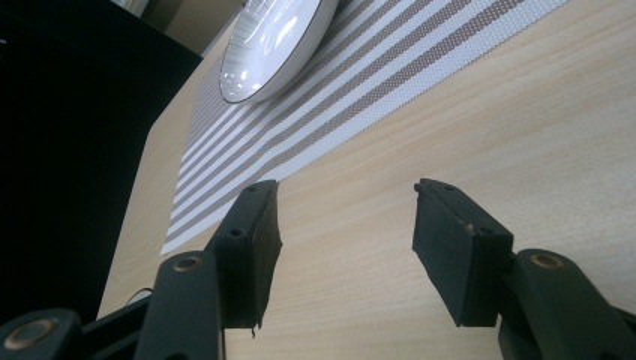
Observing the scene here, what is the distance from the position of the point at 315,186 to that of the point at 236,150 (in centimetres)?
15.0

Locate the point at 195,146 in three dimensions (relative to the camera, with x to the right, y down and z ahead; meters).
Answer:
(-0.167, -0.048, 0.448)

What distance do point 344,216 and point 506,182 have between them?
0.090m

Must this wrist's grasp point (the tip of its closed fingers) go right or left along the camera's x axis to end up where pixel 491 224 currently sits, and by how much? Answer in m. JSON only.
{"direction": "right", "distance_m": 0.029}

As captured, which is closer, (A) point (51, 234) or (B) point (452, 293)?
(B) point (452, 293)

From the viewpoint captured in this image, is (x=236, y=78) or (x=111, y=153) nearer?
(x=236, y=78)

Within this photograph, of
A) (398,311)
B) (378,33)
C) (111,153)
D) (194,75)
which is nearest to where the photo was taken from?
(398,311)

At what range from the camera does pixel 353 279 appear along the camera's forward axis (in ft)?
0.578

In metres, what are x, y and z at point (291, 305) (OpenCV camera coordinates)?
(-0.016, 0.079, 0.206)

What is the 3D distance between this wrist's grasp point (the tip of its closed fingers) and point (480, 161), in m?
0.072

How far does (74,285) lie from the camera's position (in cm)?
126.6

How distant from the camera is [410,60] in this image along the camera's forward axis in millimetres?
193

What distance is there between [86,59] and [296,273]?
1.546 metres

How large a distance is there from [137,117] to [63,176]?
371 millimetres

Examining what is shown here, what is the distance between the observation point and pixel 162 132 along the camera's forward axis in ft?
2.045

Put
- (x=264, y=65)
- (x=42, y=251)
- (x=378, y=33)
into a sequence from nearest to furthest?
1. (x=378, y=33)
2. (x=264, y=65)
3. (x=42, y=251)

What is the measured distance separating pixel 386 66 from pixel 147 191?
507 millimetres

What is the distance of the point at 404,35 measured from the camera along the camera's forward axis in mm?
204

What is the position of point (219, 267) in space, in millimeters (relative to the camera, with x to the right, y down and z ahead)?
(-22, 20, 75)

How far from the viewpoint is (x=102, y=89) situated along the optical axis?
4.481 feet

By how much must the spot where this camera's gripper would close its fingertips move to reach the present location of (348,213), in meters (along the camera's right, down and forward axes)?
(0.010, 0.011, 0.081)

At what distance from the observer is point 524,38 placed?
145mm

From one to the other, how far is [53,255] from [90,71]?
0.750 m

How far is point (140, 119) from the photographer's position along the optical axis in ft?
4.770

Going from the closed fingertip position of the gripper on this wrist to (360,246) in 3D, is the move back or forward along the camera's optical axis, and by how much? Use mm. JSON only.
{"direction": "forward", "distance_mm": 67}

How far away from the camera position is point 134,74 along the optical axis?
1.403 meters

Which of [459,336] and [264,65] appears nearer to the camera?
[459,336]
